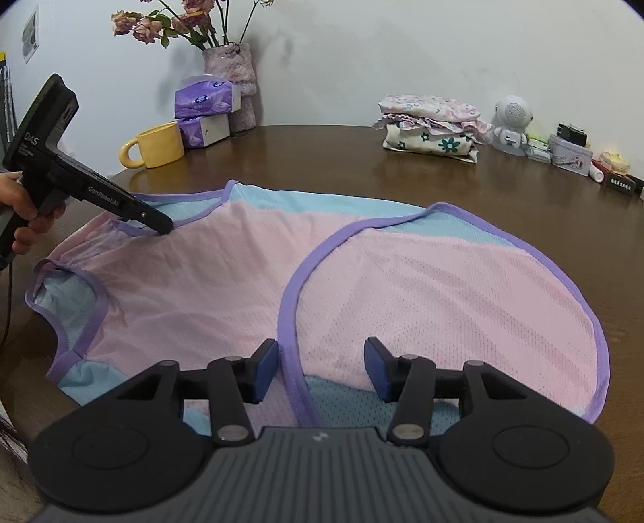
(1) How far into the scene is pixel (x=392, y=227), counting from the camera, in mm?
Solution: 276 mm.
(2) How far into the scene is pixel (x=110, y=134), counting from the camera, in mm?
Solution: 986 mm.
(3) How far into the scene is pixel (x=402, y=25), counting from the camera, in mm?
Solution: 497 mm.
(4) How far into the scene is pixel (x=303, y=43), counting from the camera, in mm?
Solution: 595 mm.
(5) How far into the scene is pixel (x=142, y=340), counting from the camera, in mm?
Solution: 180 mm.
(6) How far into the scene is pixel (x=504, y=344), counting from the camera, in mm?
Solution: 162 mm.
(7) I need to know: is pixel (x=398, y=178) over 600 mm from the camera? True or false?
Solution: False.
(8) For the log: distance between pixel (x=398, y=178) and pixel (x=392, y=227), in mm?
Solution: 141 mm.
